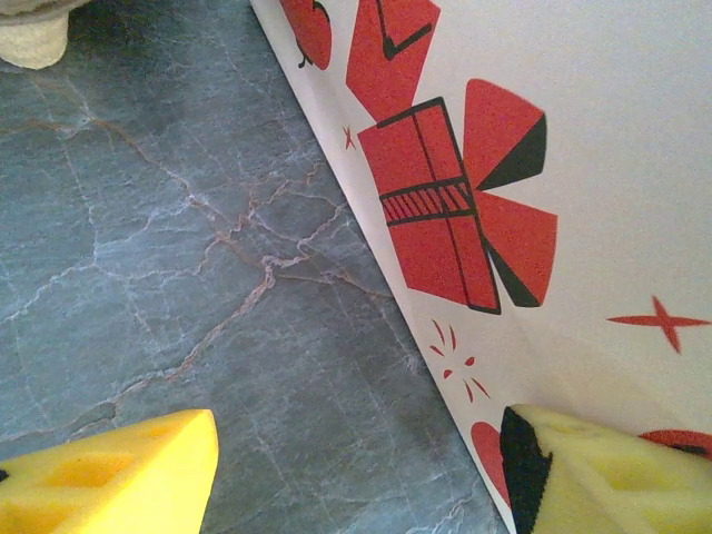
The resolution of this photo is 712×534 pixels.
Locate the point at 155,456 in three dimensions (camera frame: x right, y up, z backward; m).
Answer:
(-0.032, -0.031, -0.071)

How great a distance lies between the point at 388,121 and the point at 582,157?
1.97 inches

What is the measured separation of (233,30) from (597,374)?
14.6cm

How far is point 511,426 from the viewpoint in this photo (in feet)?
0.282

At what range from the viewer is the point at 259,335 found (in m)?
0.125

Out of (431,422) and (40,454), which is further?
(431,422)

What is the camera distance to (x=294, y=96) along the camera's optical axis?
0.147m

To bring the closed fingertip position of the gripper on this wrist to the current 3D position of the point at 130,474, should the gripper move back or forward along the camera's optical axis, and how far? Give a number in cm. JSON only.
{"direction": "back", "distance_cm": 2.8}

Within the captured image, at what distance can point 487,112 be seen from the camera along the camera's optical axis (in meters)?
0.079

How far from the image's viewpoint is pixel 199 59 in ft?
0.458

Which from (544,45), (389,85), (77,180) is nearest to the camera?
(544,45)

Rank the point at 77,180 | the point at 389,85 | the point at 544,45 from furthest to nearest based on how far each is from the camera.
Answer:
the point at 77,180 > the point at 389,85 > the point at 544,45

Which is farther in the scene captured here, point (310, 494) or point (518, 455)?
point (310, 494)

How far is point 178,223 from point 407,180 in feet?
0.217

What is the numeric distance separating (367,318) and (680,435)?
8.3 centimetres

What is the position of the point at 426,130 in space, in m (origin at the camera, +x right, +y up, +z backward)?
(0.016, 0.030, -0.095)

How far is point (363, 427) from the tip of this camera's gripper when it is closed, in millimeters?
36

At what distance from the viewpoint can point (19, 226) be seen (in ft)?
0.367

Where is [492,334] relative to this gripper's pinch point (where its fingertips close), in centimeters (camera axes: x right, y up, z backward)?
(3.2, 1.9, -0.9)

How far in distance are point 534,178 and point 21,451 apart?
12.6cm

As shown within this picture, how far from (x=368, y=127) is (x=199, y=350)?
0.075 meters

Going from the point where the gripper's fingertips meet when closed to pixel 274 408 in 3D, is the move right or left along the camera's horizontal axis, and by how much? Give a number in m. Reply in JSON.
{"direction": "left", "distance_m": 0.022}

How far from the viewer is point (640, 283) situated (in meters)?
0.066

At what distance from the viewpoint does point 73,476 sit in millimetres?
72

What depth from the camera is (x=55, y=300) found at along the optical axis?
11.0 cm

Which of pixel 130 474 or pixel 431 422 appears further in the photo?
pixel 431 422

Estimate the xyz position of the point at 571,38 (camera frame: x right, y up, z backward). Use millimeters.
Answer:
(31, 33, -62)
